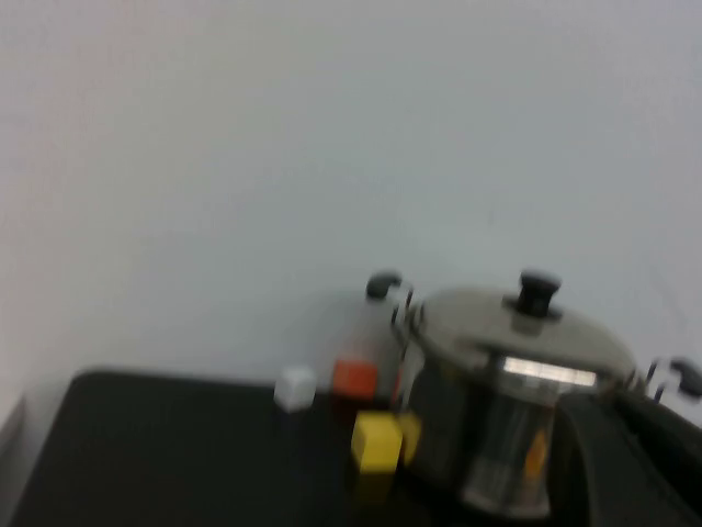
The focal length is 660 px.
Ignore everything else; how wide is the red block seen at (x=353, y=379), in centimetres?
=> Best guess: 5.0 cm.
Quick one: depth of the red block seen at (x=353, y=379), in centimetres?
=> Close to 76.0 cm.
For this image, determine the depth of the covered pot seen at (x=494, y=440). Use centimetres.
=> That's 56.8 cm.
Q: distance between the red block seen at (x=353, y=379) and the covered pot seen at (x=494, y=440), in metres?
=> Roughly 0.226 m.
